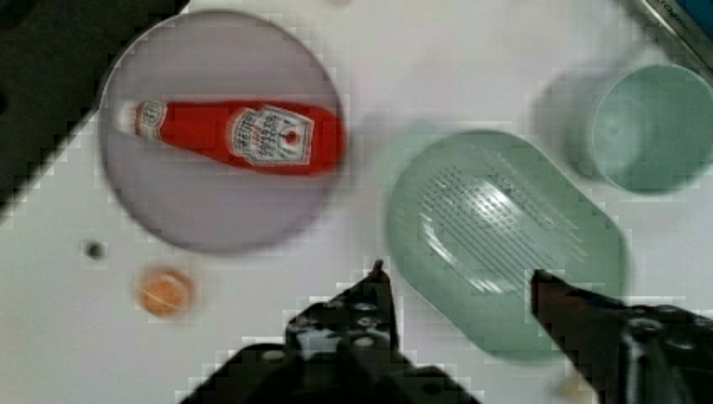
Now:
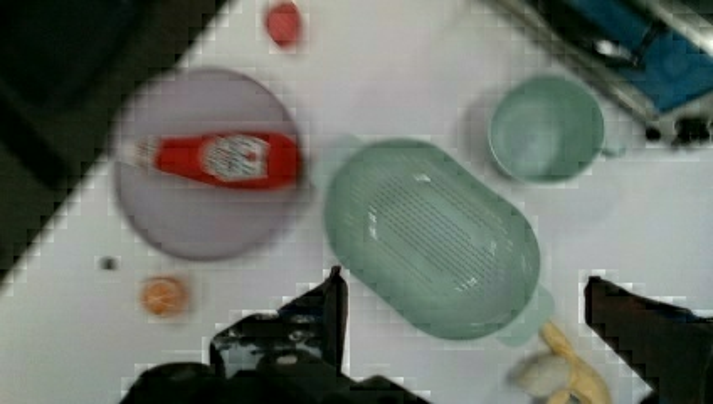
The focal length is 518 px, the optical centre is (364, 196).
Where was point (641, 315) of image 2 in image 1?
on the gripper
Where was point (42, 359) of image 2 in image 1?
out of view
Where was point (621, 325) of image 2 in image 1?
on the gripper
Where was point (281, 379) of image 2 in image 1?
on the gripper
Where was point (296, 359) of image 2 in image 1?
on the gripper
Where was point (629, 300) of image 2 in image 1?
on the gripper
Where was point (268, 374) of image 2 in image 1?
on the gripper
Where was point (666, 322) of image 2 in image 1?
on the gripper
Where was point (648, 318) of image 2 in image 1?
on the gripper
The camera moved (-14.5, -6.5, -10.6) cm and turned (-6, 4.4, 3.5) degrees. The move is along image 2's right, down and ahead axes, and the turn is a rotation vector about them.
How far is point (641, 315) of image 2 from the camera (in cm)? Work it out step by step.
In image 1: it moves with the camera, so can't triangulate
Estimated depth ~ 14.1 cm
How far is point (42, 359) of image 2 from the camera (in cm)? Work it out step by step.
In image 1: out of view, so can't triangulate
Estimated depth ~ 61.5 cm
